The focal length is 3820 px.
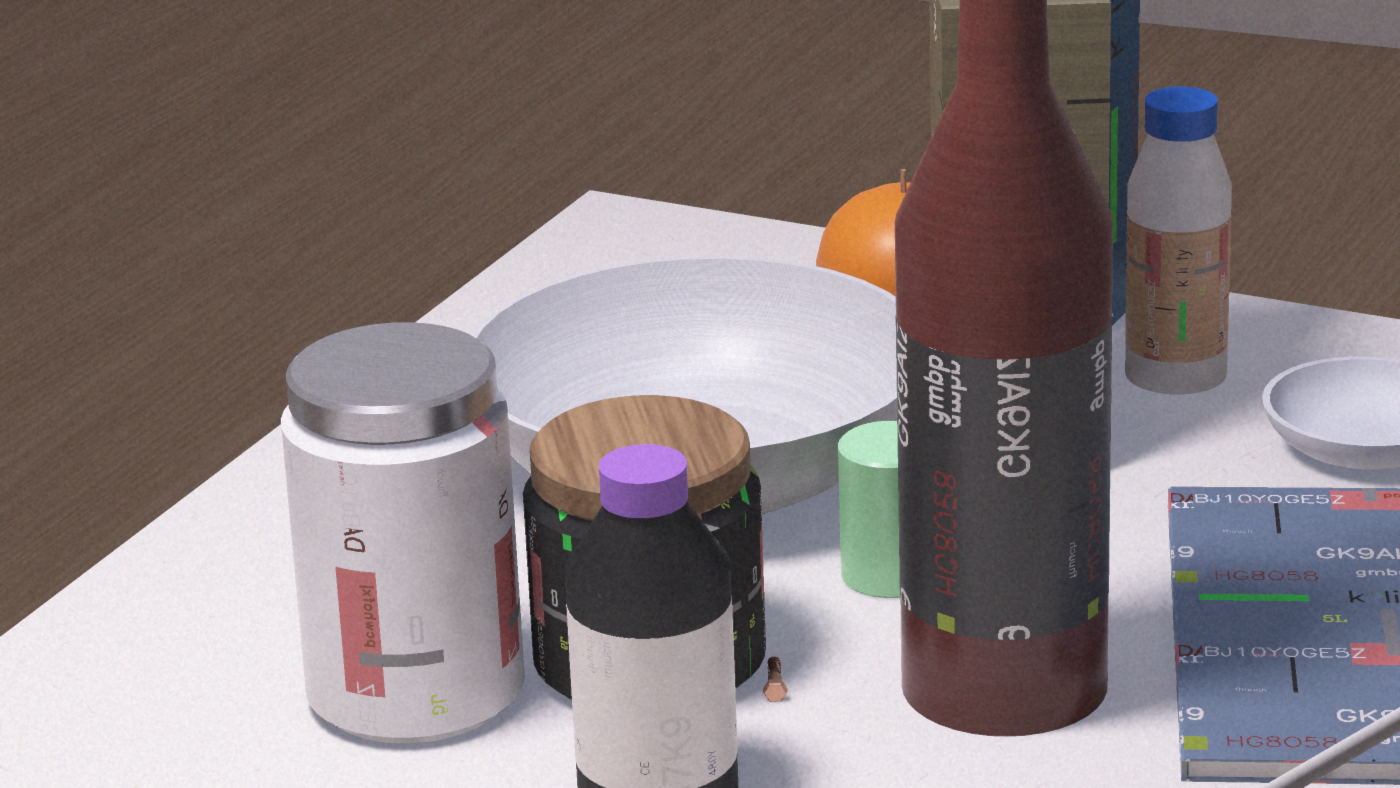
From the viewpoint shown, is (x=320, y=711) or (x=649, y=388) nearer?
(x=320, y=711)

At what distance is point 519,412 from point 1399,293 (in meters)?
2.348

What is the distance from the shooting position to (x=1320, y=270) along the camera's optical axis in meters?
3.854

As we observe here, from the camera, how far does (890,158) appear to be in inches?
164.05

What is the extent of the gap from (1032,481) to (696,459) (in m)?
0.125

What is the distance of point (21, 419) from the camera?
11.964ft

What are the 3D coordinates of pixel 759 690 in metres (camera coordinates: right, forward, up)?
(0.022, 1.413, -0.110)

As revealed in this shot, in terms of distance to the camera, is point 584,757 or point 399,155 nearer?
point 584,757

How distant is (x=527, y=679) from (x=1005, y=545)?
0.651 ft

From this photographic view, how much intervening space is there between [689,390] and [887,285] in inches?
3.80

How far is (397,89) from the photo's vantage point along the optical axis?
14.478 feet

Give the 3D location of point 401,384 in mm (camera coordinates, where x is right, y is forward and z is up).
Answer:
(-105, 1344, 3)

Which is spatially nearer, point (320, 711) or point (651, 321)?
point (320, 711)

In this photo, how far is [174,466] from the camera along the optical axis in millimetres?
3543

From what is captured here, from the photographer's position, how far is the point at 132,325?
3836 millimetres

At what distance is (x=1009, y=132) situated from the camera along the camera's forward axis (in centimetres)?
129.5

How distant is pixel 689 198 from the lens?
13.401 feet

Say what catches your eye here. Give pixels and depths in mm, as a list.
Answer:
- bottle (1178,248): 1599 mm
